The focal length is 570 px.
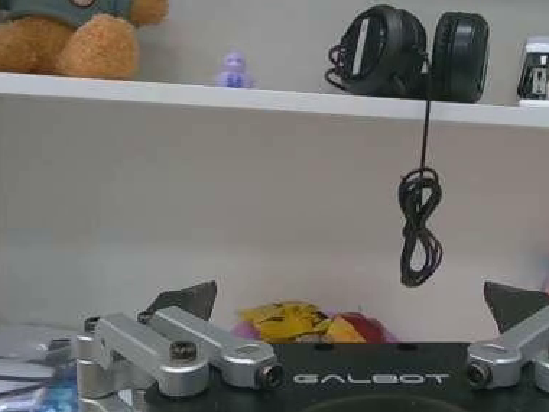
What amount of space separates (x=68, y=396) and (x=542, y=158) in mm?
663

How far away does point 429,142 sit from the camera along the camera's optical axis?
2.515ft

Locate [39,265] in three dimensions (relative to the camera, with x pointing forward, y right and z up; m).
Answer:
(0.793, -0.312, -0.078)

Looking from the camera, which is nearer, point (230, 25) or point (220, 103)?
point (220, 103)

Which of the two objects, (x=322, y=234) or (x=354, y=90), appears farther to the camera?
(x=322, y=234)

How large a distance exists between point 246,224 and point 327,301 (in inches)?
6.16

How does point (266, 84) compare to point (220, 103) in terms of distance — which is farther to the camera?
point (266, 84)

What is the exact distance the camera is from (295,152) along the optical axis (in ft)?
2.526

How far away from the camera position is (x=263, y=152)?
77.0cm

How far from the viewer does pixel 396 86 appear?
544 mm

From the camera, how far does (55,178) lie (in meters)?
0.776

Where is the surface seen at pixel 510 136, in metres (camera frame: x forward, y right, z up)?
(0.765, 0.332, 0.097)

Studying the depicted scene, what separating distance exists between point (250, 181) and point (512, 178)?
36.8 centimetres

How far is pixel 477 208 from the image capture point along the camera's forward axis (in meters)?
0.782

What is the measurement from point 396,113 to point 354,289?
1.110 ft

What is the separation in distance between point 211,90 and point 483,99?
1.389ft

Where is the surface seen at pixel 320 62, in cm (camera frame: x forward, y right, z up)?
(75.4, 6.2, 19.4)

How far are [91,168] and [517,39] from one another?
1.999 ft

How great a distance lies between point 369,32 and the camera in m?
0.561

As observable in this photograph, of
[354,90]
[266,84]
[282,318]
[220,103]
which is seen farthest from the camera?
[266,84]

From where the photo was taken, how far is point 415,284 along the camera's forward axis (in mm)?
577

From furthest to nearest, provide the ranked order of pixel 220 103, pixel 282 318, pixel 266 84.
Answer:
1. pixel 266 84
2. pixel 282 318
3. pixel 220 103

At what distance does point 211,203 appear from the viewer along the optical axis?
0.780m
